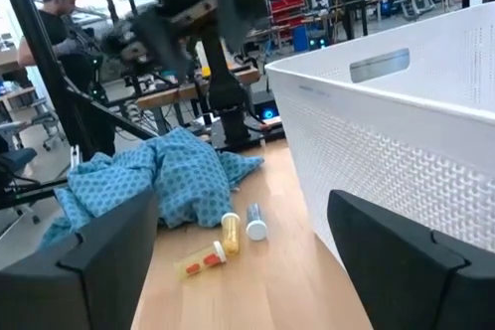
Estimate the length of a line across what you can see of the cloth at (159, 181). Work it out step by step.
Physical span ≈ 34.0 cm
Edges: (56, 193), (251, 171)
Span in the image = √((251 - 56)² + (193 - 171)²) = 196 px
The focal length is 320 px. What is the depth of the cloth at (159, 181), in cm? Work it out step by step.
Distance from the camera = focal length · physical span / span in the image = 320 · 34.0 / 196 = 55.5 cm
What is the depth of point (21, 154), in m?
2.887
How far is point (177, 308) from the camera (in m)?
0.348
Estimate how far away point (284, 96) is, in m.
0.305
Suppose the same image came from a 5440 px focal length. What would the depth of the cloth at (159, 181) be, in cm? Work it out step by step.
Distance from the camera = focal length · physical span / span in the image = 5440 · 34.0 / 196 = 943.7 cm
